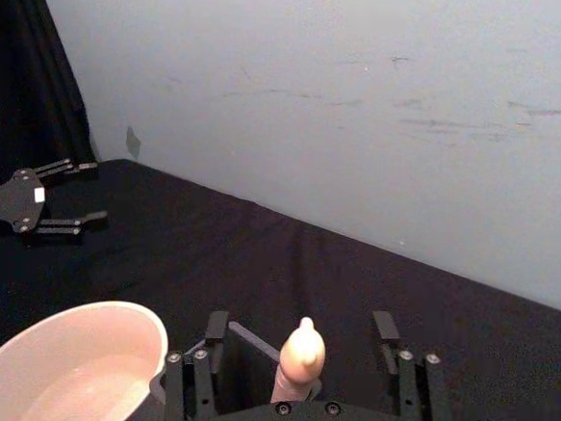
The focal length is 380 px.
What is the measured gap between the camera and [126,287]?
444 millimetres

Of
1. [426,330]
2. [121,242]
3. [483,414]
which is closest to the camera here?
[483,414]

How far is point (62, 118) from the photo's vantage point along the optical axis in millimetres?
903

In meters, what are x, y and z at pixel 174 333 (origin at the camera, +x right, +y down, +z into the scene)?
(-0.103, 0.120, 0.370)

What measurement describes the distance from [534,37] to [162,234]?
1.571 ft

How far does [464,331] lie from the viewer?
0.337 m

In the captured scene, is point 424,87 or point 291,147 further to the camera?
point 291,147

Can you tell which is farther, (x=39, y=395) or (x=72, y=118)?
(x=72, y=118)

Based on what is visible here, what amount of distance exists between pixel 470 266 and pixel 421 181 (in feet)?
0.344

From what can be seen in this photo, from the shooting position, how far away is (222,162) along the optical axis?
63.0 cm

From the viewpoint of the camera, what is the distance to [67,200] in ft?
2.291

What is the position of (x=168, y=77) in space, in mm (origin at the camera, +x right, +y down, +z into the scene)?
(-188, -224, 632)

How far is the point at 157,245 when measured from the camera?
0.520 m

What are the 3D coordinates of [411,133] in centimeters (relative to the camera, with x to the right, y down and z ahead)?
(13.4, -7.9, 38.6)

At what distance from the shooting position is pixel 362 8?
1.197 feet

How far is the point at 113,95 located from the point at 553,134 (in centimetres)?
78.2

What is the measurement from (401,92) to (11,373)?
40.6 cm

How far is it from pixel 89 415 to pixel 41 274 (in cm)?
27.4

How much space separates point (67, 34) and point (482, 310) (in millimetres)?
934

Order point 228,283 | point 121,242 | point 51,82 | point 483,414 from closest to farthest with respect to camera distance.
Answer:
point 483,414 < point 228,283 < point 121,242 < point 51,82

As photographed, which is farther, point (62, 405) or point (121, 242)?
point (121, 242)

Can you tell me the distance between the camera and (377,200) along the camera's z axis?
1.479 ft

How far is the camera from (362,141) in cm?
43.0
